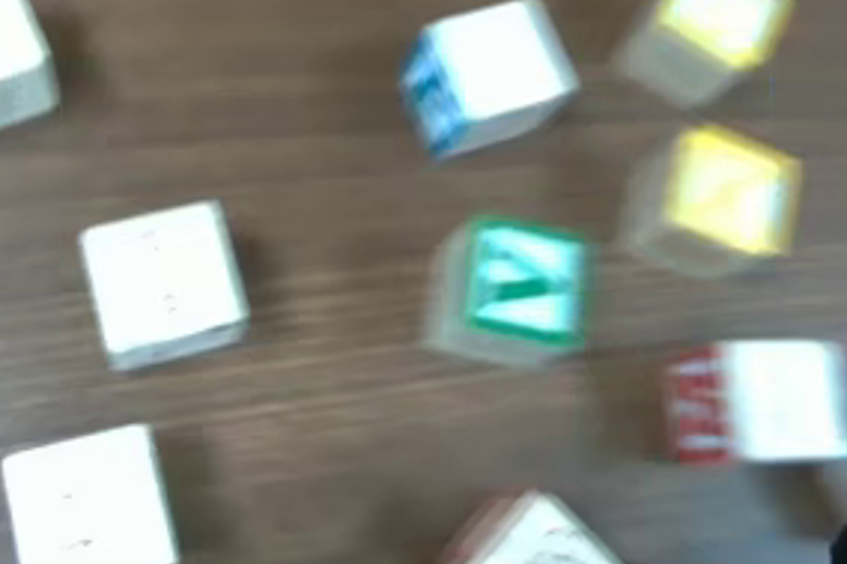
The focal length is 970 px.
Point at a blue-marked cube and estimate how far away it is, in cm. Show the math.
Location: (490, 79)
Edges: (408, 101), (561, 50)
Apparent size = √((561 - 408)² + (101 - 50)²) = 161 px
Real size ≈ 4.4 cm
Distance = focal length · real size / apparent size = 970 · 4.4 / 161 = 26.5 cm
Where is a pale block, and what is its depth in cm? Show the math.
Location: (165, 273)
Edges: (93, 302), (235, 269)
Apparent size = √((235 - 93)² + (302 - 269)²) = 146 px
Real size ≈ 3.2 cm
Distance = focal length · real size / apparent size = 970 · 3.2 / 146 = 21.3 cm
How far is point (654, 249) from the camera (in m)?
0.273
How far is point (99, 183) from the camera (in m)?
0.253
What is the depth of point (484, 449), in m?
0.254
